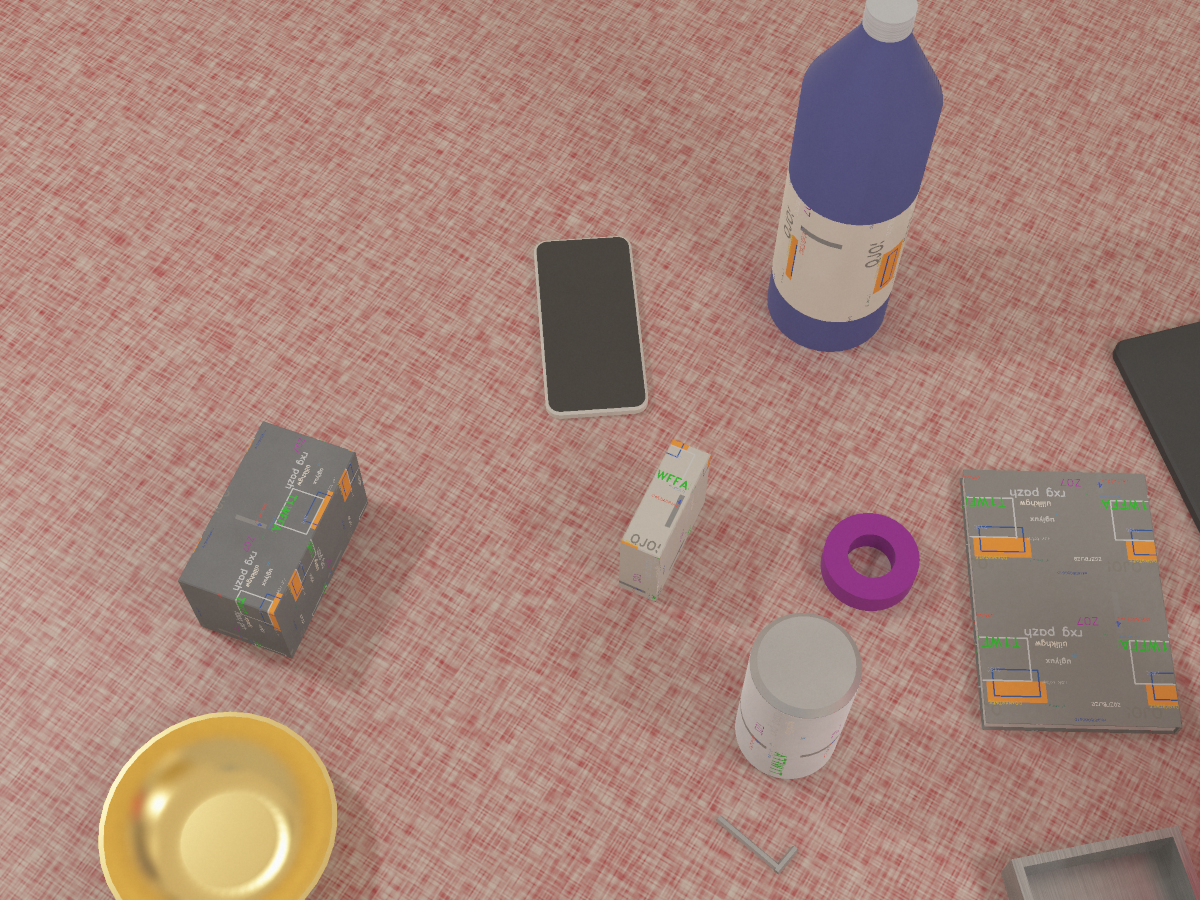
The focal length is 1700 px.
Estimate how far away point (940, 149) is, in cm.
133.1
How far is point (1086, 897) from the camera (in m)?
1.048
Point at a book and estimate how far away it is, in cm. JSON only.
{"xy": [1067, 603], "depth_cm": 113.1}
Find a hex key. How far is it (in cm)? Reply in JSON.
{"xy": [758, 850], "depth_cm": 106.0}
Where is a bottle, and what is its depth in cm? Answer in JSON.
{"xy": [853, 180], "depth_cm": 106.6}
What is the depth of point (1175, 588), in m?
1.152
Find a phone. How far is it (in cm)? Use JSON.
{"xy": [590, 328], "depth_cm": 124.0}
